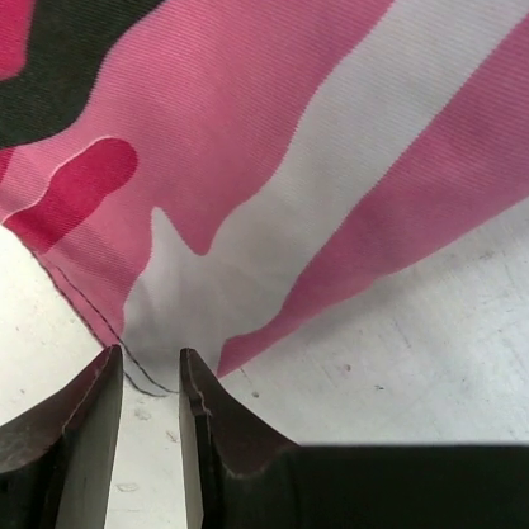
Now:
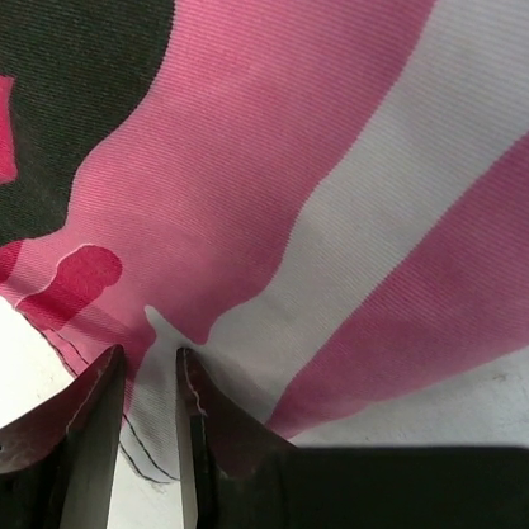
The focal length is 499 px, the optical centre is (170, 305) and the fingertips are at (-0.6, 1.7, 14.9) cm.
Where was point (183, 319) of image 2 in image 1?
[189, 223]
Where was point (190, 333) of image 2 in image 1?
[194, 241]
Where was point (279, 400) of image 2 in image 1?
[289, 293]
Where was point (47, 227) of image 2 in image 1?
[49, 129]
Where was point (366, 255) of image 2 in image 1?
[388, 128]
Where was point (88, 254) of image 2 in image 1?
[99, 152]
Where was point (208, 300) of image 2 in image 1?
[217, 199]
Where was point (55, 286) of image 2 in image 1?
[45, 201]
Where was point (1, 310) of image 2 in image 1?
out of view
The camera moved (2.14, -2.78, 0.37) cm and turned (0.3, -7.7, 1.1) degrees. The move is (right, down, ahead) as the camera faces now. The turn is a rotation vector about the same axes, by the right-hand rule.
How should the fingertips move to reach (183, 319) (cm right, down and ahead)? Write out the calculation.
Same point in image 1: (189, 223)
Lens distortion: small
Without the rotation = (189, 223) rotated by (-0.3, 7.7, -1.1) degrees = (255, 224)
Shift in y = 224 - 319 = -95 px
Pixels from centre = 224 - 305 = -81 px
Depth = (focal length * move down - pixels from centre * move ahead) / shift = (499 * (-2.78) - (-81) * 0.37) / (-95) = (-1387.22 - (-29.97)) / (-95) = -1357.25 / (-95) = 14.3 cm
Right of the camera = (x - centre x) * depth / focal length = (183 - 170) * 14.3 / 499 = 0.4 cm
Down from the camera = (y - centre y) * depth / focal length = (319 - 305) * 14.3 / 499 = 0.4 cm
Offset = (right, down, depth) - fingertips = (0.4, 0.4, 14.3) - (-0.6, 1.7, 14.9) = (1.0, -1.3, -0.6) cm
Between the fingers? maybe
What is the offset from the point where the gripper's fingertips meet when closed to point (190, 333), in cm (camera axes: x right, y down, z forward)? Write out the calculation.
Same point in image 1: (194, 241)
Lens distortion: small
Without the rotation = (194, 241) rotated by (-0.3, 7.7, -1.1) degrees = (261, 242)
Shift in y = 242 - 333 = -91 px
Pixels from centre = 242 - 305 = -63 px
Depth = (focal length * move down - pixels from centre * move ahead) / shift = (499 * (-2.78) - (-63) * 0.37) / (-91) = (-1387.22 - (-23.31)) / (-91) = -1363.91 / (-91) = 15.0 cm
Right of the camera = (x - centre x) * depth / focal length = (190 - 170) * 15.0 / 499 = 0.6 cm
Down from the camera = (y - centre y) * depth / focal length = (333 - 305) * 15.0 / 499 = 0.8 cm
Offset = (right, down, depth) - fingertips = (0.6, 0.8, 15.0) - (-0.6, 1.7, 14.9) = (1.2, -0.9, 0.1) cm
Between the fingers? maybe
